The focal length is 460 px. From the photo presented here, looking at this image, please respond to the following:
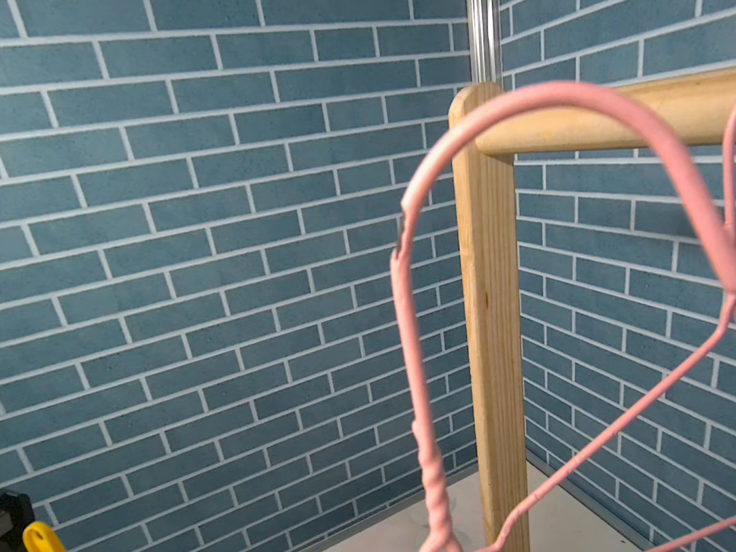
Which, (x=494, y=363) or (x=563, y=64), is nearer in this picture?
(x=494, y=363)

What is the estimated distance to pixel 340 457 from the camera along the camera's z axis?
772 millimetres

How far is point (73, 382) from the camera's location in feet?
1.958

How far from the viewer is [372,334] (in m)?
0.756

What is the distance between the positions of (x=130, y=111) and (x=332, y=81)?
0.256m

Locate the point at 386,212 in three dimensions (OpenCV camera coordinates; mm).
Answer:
(32, -89, 729)

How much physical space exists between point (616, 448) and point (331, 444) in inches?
18.00

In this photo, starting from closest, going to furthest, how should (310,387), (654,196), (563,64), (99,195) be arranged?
(654,196), (99,195), (563,64), (310,387)

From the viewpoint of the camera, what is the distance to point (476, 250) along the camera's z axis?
0.352m

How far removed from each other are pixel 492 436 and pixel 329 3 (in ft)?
1.817

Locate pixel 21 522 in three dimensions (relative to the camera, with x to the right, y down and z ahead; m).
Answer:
(-0.159, 0.106, 0.210)

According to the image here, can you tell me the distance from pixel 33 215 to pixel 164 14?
0.262m

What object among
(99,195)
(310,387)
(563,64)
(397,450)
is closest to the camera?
(99,195)

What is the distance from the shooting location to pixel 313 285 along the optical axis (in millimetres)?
702

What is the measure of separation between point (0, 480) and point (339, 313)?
481mm

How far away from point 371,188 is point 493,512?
1.509 feet

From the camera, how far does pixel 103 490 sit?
0.633m

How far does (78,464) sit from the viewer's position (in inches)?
24.24

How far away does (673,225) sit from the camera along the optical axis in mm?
522

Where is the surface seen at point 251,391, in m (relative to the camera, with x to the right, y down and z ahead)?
(-0.174, 0.165, 0.691)

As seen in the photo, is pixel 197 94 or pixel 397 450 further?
pixel 397 450

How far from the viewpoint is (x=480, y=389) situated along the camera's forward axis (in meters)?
0.384

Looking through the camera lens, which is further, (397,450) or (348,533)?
(397,450)
